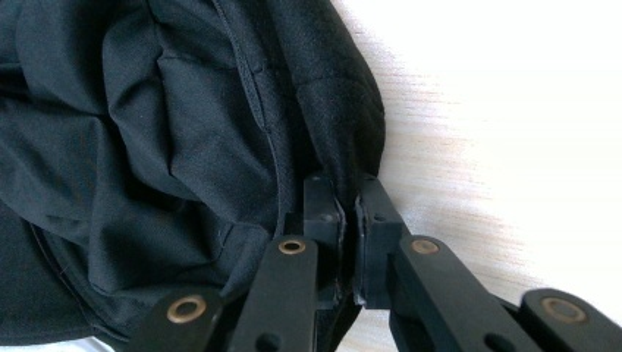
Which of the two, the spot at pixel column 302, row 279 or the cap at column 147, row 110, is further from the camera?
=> The cap at column 147, row 110, I'd say.
